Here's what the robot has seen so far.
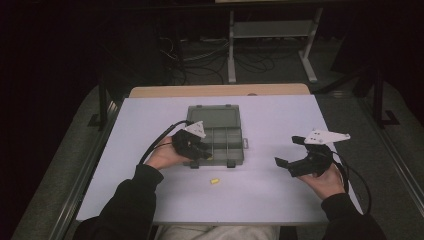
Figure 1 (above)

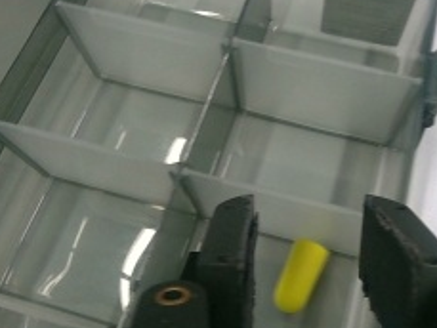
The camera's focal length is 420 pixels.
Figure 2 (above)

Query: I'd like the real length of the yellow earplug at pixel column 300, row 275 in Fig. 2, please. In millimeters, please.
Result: 25 millimeters
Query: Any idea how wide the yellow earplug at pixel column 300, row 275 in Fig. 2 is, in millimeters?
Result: 11 millimeters
